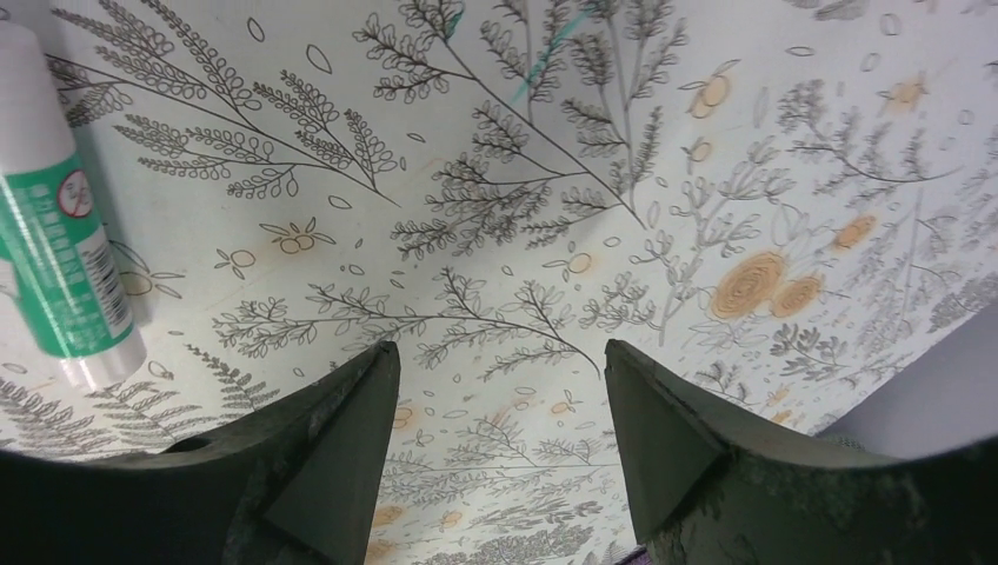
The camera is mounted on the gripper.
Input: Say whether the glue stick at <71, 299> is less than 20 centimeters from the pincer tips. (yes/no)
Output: yes
